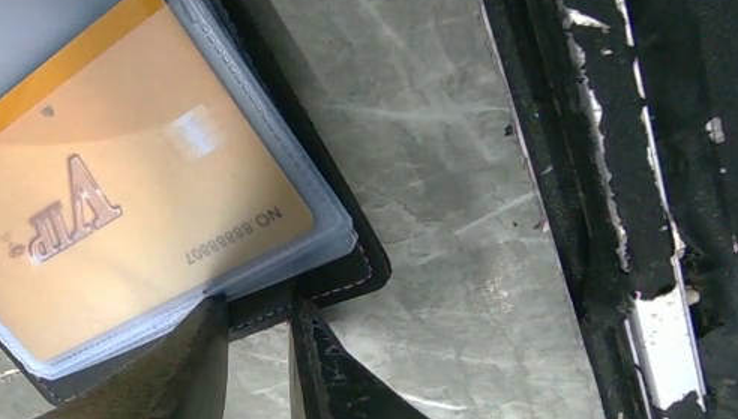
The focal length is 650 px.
what is distance of the surface at (357,57) to the camera
A) 63 mm B) 125 mm C) 32 mm
Answer:
B
How far away does the surface at (39,29) sit from the point where this was shot?
A) 352 mm B) 66 mm C) 202 mm D) 116 mm
Answer:
D
What's the z-distance of the surface at (143,211) from the camera?
A) 62 mm B) 14 mm C) 30 mm D) 130 mm
Answer:
D
Could you work out the distance between the surface at (15,218) and the surface at (18,146)?
A) 18 mm B) 45 mm C) 28 mm
Answer:
A
Roughly how far is the surface at (297,21) from the surface at (429,220) in the actual scene?
A) 72 mm B) 107 mm C) 48 mm
Answer:
C
How far away does the surface at (18,146) sit from the point where this was shot?
A) 276 mm B) 125 mm
Answer:
B
I'd like the distance from the camera to the surface at (297,21).
A) 123 mm B) 44 mm C) 73 mm D) 206 mm
Answer:
A
Estimate how far from the lens the surface at (429,220) is.
A) 214 mm B) 89 mm C) 57 mm D) 138 mm
Answer:
D
